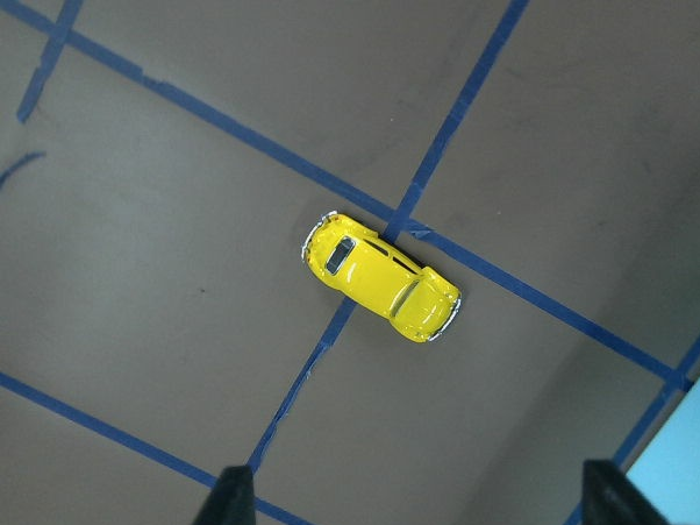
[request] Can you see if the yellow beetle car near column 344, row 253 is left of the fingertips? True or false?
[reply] true
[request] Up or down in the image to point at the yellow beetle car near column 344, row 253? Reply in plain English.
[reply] I'd say up.
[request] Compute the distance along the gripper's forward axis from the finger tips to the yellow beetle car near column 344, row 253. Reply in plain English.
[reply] Looks like 0.194 m.
